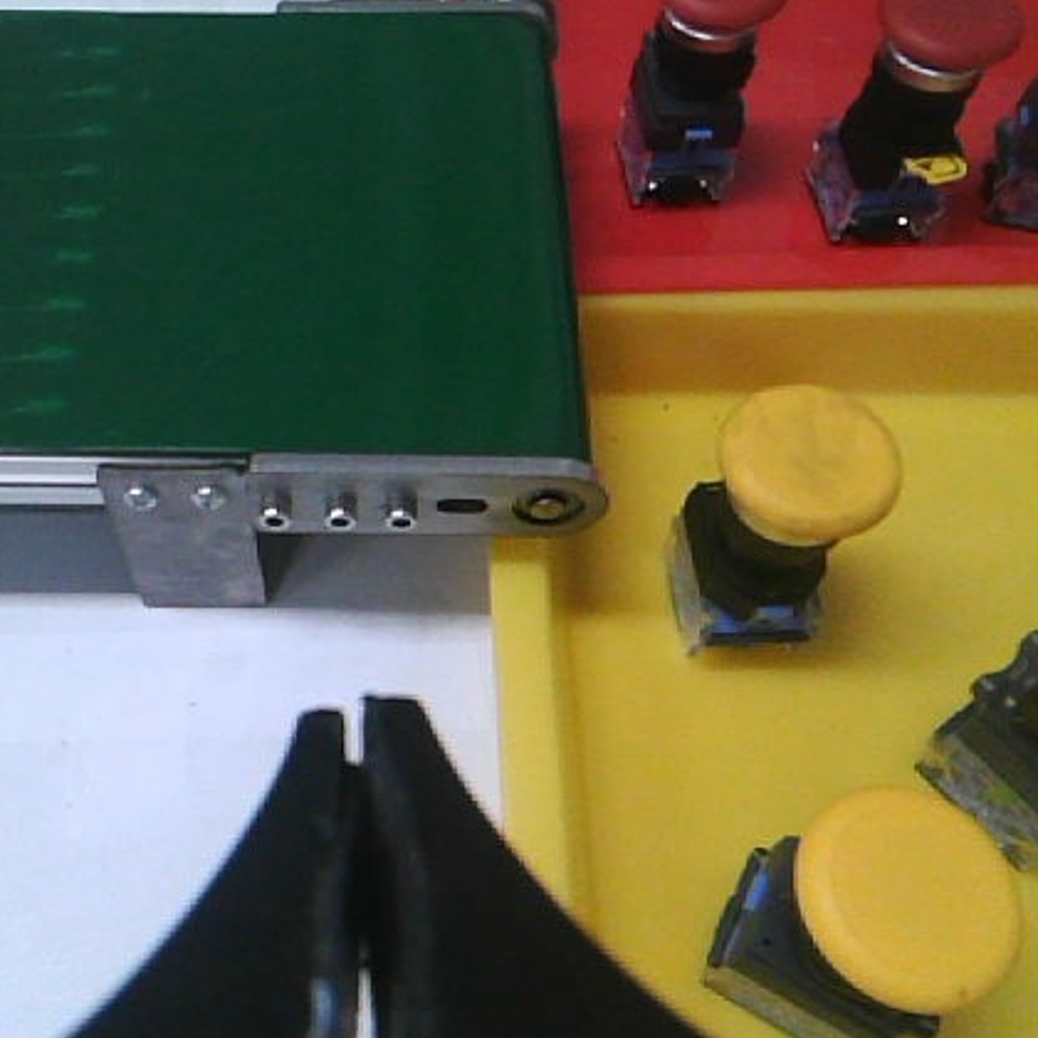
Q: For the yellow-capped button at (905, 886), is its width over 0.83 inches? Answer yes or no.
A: Yes
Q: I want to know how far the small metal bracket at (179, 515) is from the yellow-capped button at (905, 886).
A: Around 6.5 inches
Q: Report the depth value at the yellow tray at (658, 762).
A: Around 11.9 inches
